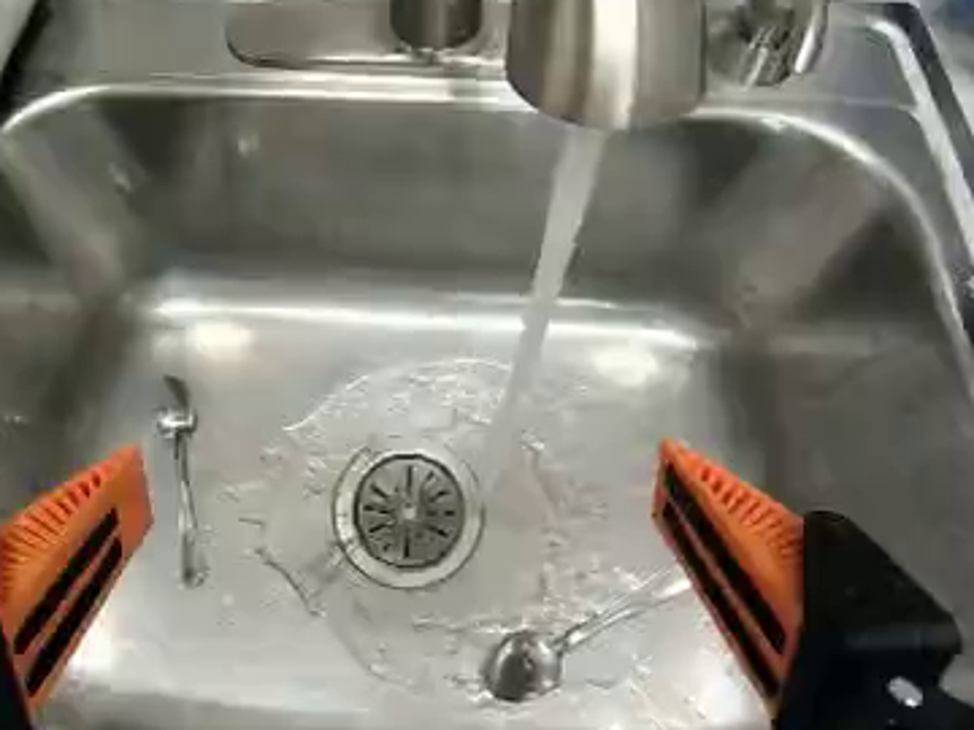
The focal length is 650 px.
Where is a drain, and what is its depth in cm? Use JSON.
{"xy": [409, 517], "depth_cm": 49.7}
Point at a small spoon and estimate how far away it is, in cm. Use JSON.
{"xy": [523, 666], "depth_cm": 44.5}
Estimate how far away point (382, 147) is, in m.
0.42
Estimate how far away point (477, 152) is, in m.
0.42
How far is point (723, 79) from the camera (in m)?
0.39
